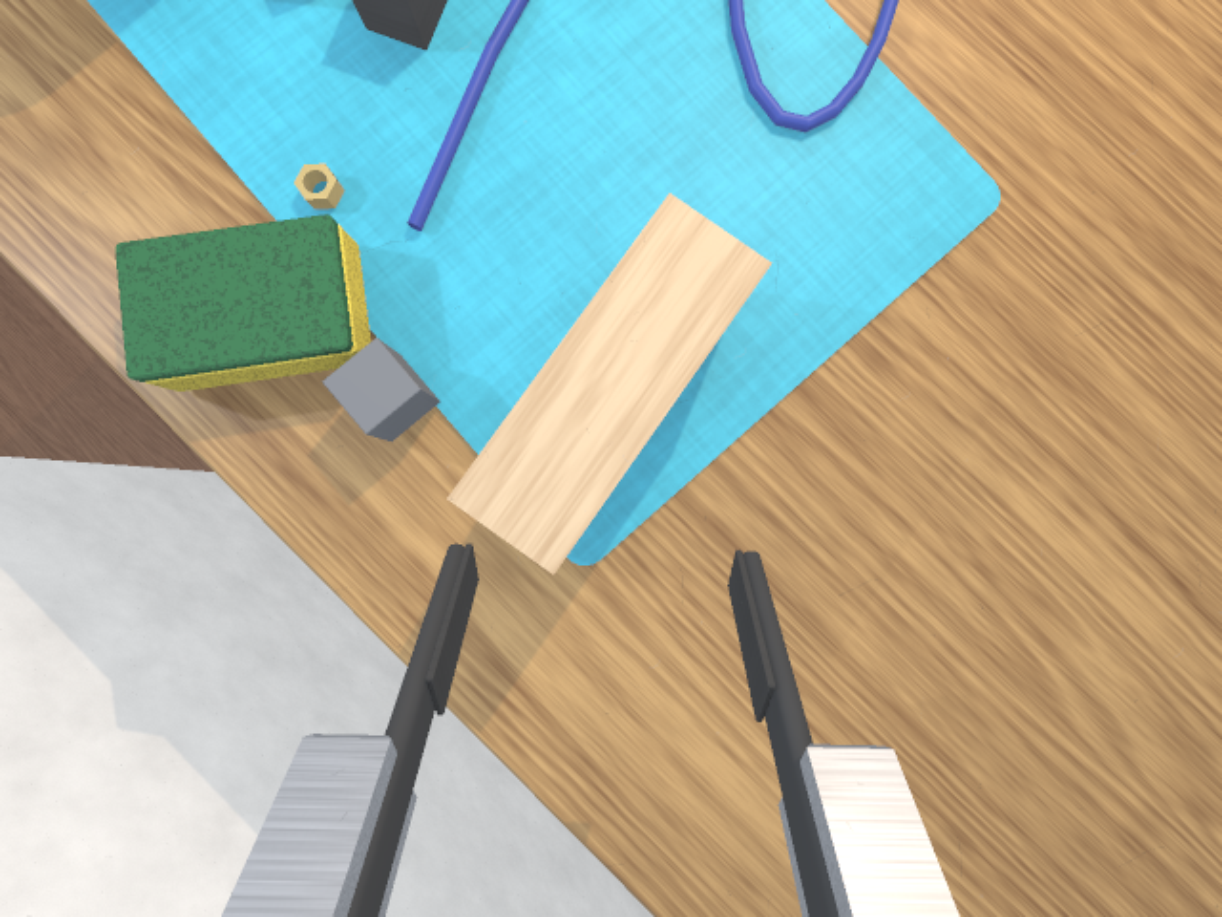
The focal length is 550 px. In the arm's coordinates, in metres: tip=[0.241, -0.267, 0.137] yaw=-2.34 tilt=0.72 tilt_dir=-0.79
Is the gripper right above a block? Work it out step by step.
Block: pixel (610, 383)
Where the gripper would land if lowered vertically: (601, 538)
Error right in the picture ≈ 0.001 m
Error up in the picture ≈ 0.055 m
Picture right, in the arm's axes = (cos(yaw), sin(yaw)) = (cos(-2.34), sin(-2.34)) = (-0.696, -0.718)
Picture up, in the arm's axes = (-sin(yaw), cos(yaw)) = (0.718, -0.696)
Move = error right × picture right + error up × picture up = 0.001 × (-0.696, -0.718) + 0.055 × (0.718, -0.696) = (0.039, -0.039) m
New position = tip + move = (0.241, -0.267) + (0.039, -0.039) = (0.280, -0.306) m
Distance to move = √(0.039² + (-0.039)²) = 0.055 m
Lined up (within 0.02 m)? 0.055 ≥ 0.02, so no
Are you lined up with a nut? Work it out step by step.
Nut: pixel (312, 180)
Where the gripper would land if lowered vertically: (601, 538)
Error right in the picture ≈ -0.134 m
Error up in the picture ≈ 0.157 m
Picture right, in the arm's axes = (cos(yaw), sin(yaw)) = (cos(-2.34), sin(-2.34)) = (-0.696, -0.718)
Picture up, in the arm's axes = (-sin(yaw), cos(yaw)) = (0.718, -0.696)
Move = error right × picture right + error up × picture up = -0.134 × (-0.696, -0.718) + 0.157 × (0.718, -0.696) = (0.206, -0.013) m
New position = tip + move = (0.241, -0.267) + (0.206, -0.013) = (0.447, -0.280) m
Distance to move = √(0.206² + (-0.013)²) = 0.206 m
Lined up (within 0.02 m)? 0.206 ≥ 0.02, so no
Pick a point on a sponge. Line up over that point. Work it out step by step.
Sponge: pixel (241, 302)
Where the gripper would land if lowered vertically: (601, 538)
Error right in the picture ≈ -0.146 m
Error up in the picture ≈ 0.091 m
Picture right, in the arm's axes = (cos(yaw), sin(yaw)) = (cos(-2.34), sin(-2.34)) = (-0.696, -0.718)
Picture up, in the arm's axes = (-sin(yaw), cos(yaw)) = (0.718, -0.696)
Move = error right × picture right + error up × picture up = -0.146 × (-0.696, -0.718) + 0.091 × (0.718, -0.696) = (0.167, 0.041) m
New position = tip + move = (0.241, -0.267) + (0.167, 0.041) = (0.408, -0.226) m
Distance to move = √(0.167² + 0.041²) = 0.172 m
Lined up to begin with (within 0.02 m)? 0.172 ≥ 0.02, so no
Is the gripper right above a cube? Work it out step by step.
Cube: pixel (380, 390)
Where the gripper would land if lowered vertically: (601, 538)
Error right in the picture ≈ -0.088 m
Error up in the picture ≈ 0.058 m
Picture right, in the arm's axes = (cos(yaw), sin(yaw)) = (cos(-2.34), sin(-2.34)) = (-0.696, -0.718)
Picture up, in the arm's axes = (-sin(yaw), cos(yaw)) = (0.718, -0.696)
Move = error right × picture right + error up × picture up = -0.088 × (-0.696, -0.718) + 0.058 × (0.718, -0.696) = (0.103, 0.023) m
New position = tip + move = (0.241, -0.267) + (0.103, 0.023) = (0.344, -0.244) m
Distance to move = √(0.103² + 0.023²) = 0.106 m
Lined up (within 0.02 m)? 0.106 ≥ 0.02, so no
